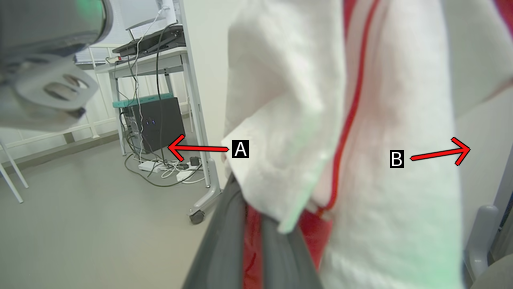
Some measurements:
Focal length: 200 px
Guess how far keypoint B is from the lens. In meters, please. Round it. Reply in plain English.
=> Around 0.5m.
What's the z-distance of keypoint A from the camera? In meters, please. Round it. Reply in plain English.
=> About 2.1m.
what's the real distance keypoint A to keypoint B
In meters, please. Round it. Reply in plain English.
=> Around 2.2m.
